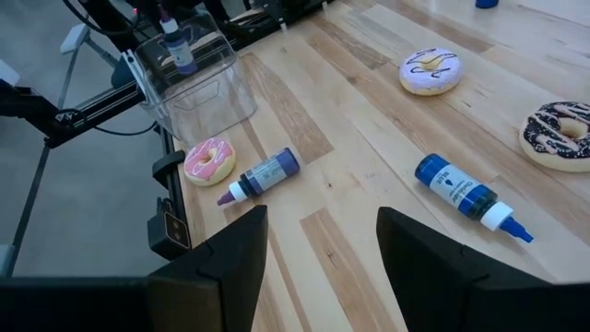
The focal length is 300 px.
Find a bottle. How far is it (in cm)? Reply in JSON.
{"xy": [467, 195], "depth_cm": 29.1}
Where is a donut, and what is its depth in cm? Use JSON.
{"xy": [554, 136], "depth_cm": 30.3}
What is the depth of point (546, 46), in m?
0.419
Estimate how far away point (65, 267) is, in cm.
169.6
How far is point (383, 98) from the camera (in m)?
0.454
